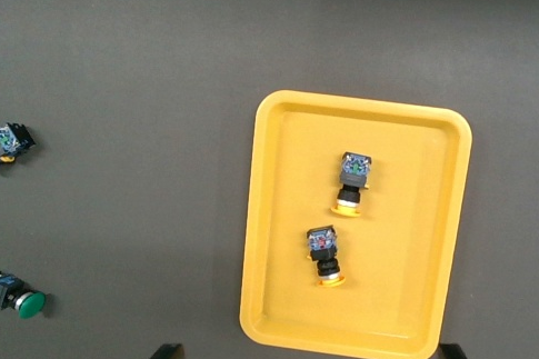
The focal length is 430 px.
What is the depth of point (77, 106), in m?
0.579
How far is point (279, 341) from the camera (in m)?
0.579
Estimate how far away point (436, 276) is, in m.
0.553
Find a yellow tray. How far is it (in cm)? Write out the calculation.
Location: (383, 316)
Edges: (336, 353), (367, 100)
Size in pixels = √((367 − 336)² + (353 − 100)²) = 255 px
True size ≈ 33.3 cm
Depth = focal length × true size / size in pixels = 430 × 33.3 / 255 = 56.2 cm
